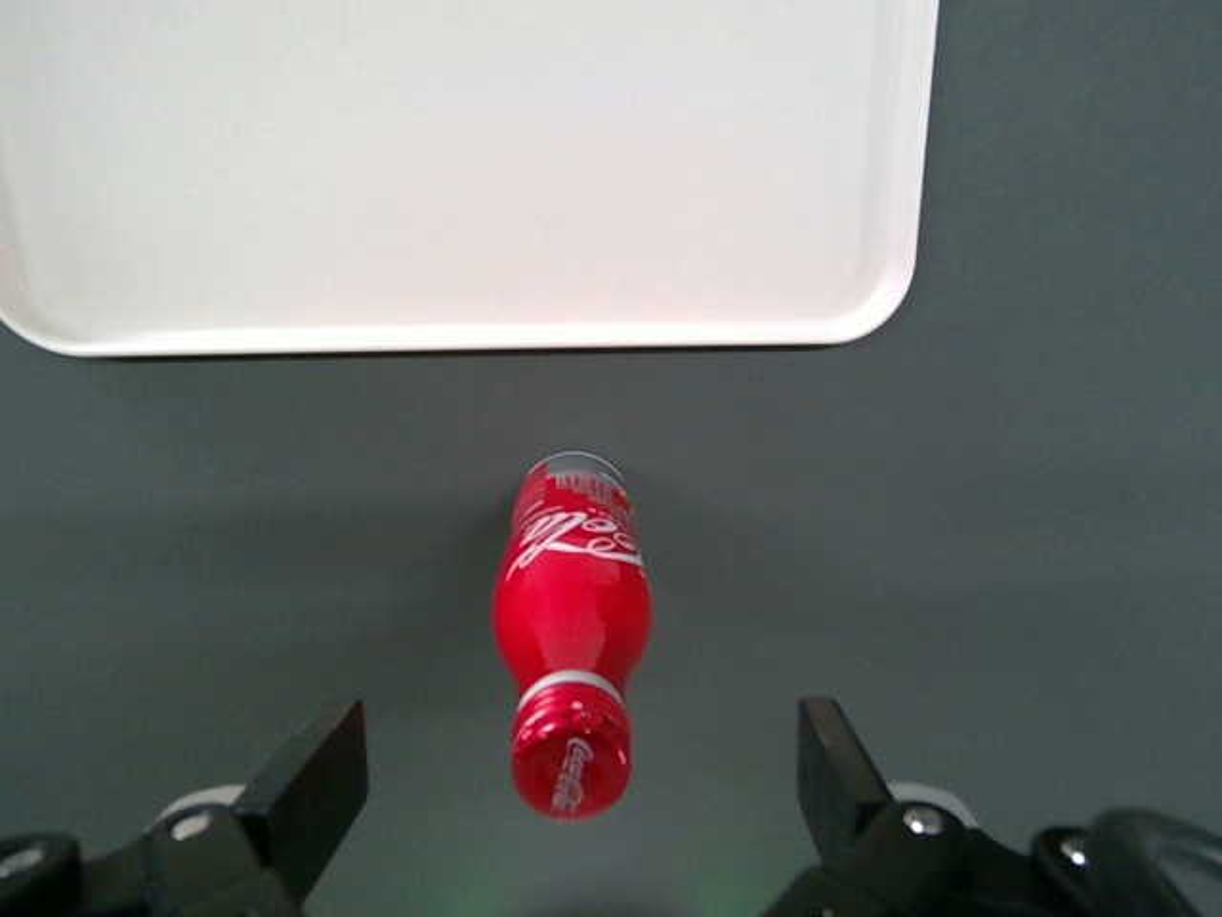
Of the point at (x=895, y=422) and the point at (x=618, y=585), the point at (x=618, y=585) is higher.
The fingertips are 191mm off the work surface.
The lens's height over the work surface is 324mm.
